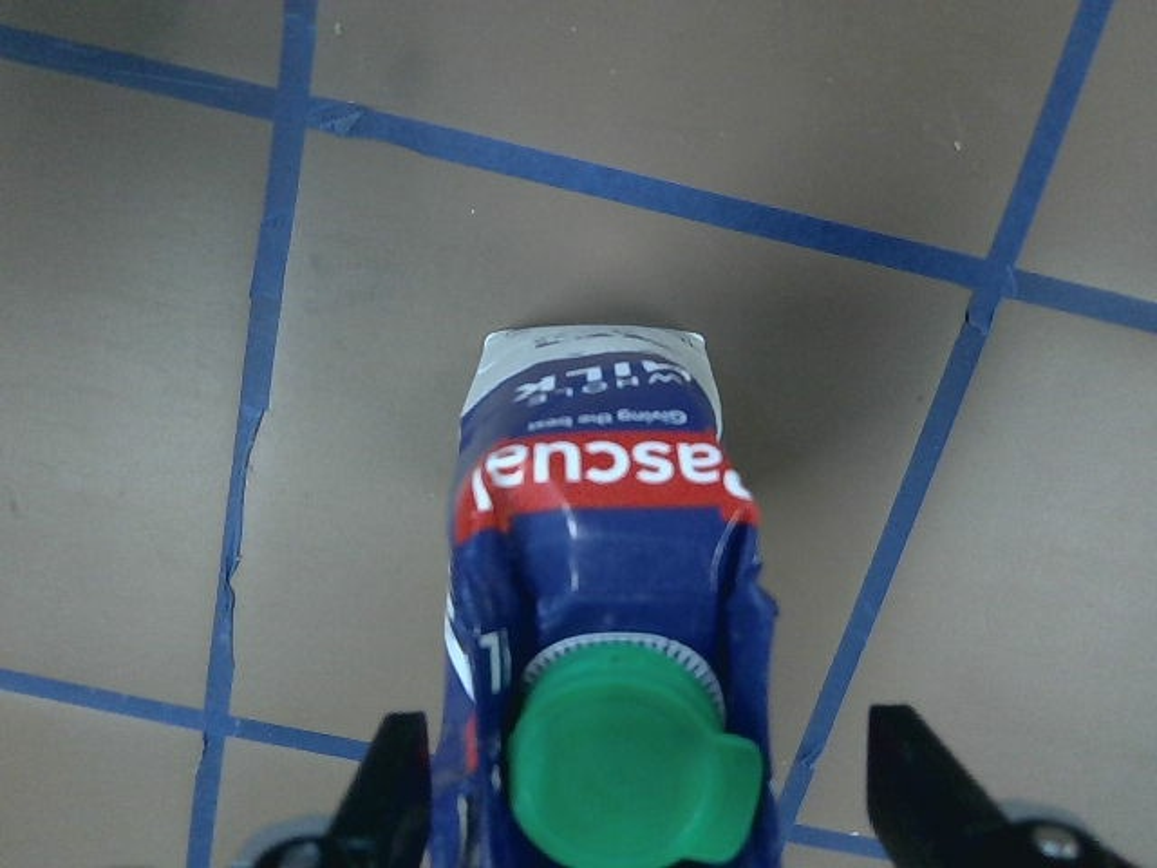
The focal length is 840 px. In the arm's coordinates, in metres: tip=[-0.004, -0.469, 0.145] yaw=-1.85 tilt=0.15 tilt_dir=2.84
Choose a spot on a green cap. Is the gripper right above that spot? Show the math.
Green cap: at (628, 773)
Going straight down, the gripper lands at: (616, 488)
Error right in the picture ≈ -0.005 m
Error up in the picture ≈ 0.024 m (measured parallel to the ground, though from here the point appears below the landing spot)
Picture right, in the arm's axes = (cos(yaw), sin(yaw)) = (cos(-1.85), sin(-1.85)) = (-0.276, -0.961)
Picture up, in the arm's axes = (-sin(yaw), cos(yaw)) = (0.961, -0.276)
Move = error right * picture right + error up * picture up = -0.005 * (-0.276, -0.961) + 0.024 * (0.961, -0.276) = (0.024, -0.002) m
New position = tip + move = (-0.004, -0.469) + (0.024, -0.002) = (0.020, -0.471) m
Length of the move = sqrt(0.024^2 + (-0.002)^2) = 0.024 m
Lined up (within 0.02 m)? 0.024 >= 0.02, so no
